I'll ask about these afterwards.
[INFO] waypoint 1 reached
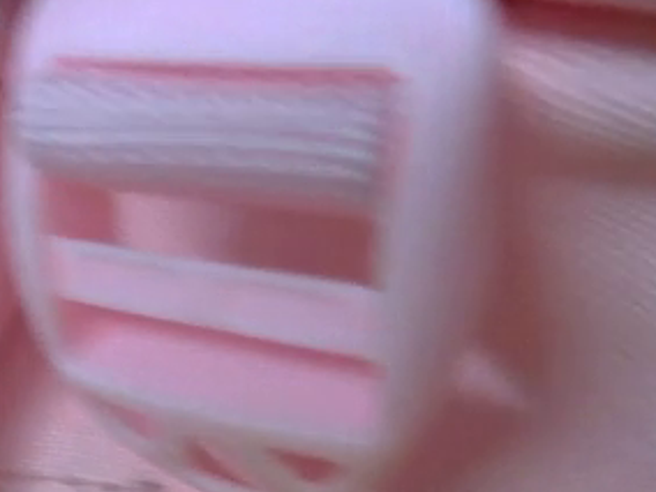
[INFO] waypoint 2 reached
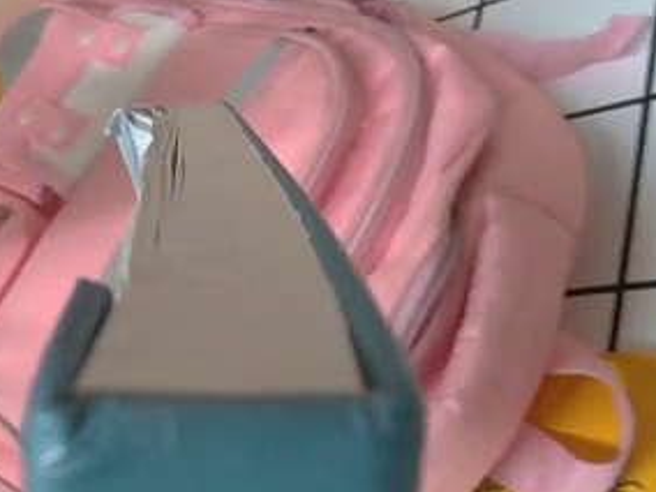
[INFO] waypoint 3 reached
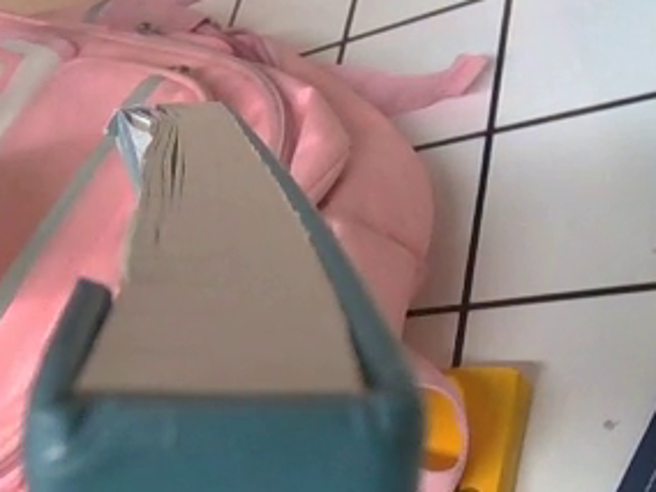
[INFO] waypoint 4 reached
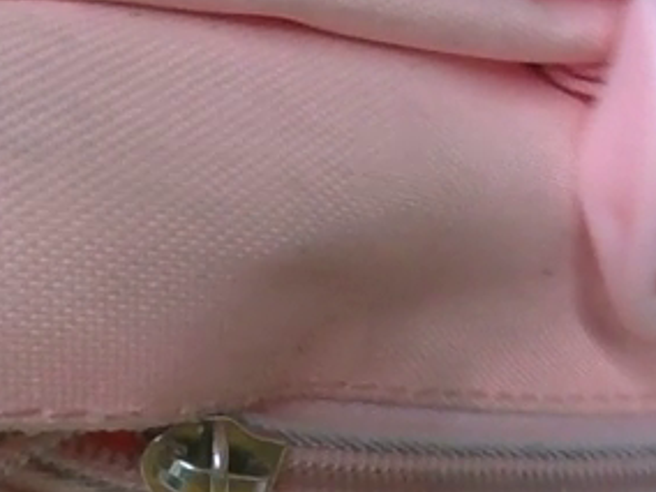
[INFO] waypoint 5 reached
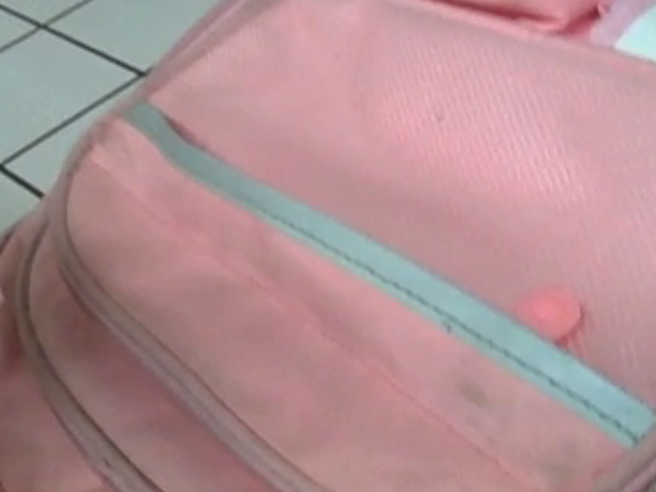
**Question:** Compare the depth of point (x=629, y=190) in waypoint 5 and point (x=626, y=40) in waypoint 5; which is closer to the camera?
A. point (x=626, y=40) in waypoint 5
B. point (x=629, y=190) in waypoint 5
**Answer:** B

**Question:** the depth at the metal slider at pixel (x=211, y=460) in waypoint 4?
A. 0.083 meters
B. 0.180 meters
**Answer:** A

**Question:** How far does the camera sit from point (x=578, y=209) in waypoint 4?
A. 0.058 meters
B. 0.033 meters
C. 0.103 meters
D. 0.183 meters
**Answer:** C

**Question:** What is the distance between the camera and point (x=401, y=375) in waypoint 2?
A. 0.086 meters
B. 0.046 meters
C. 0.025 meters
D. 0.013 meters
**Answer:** B

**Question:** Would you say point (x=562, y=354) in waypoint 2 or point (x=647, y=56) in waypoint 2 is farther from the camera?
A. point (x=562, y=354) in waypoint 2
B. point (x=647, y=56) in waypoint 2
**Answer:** B

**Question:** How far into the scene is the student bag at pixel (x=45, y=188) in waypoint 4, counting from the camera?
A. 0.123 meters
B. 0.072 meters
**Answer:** B

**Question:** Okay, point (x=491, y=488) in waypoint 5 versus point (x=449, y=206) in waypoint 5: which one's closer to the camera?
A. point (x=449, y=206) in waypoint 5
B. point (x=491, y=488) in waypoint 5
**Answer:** B

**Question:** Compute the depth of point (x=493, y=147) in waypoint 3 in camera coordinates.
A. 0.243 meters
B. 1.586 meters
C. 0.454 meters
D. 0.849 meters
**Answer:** C

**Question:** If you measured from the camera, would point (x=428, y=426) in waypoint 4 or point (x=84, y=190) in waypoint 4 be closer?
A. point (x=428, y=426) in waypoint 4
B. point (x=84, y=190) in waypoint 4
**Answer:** B

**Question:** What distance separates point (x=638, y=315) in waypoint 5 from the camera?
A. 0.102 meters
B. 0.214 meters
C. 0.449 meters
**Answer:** B

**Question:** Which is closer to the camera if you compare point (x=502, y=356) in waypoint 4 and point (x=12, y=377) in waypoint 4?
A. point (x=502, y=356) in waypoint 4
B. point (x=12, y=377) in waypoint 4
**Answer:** B

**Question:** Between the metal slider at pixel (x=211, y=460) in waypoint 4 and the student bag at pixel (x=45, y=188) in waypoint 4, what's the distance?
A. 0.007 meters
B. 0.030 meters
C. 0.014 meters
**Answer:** B

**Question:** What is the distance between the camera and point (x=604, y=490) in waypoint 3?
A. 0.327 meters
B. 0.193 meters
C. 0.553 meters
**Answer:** A

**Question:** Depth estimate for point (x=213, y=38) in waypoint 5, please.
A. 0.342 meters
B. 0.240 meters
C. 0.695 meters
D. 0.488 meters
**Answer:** A

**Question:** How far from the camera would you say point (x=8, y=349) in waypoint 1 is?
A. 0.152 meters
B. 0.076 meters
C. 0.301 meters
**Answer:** B

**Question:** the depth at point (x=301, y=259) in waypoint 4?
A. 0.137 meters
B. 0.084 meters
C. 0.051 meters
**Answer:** B

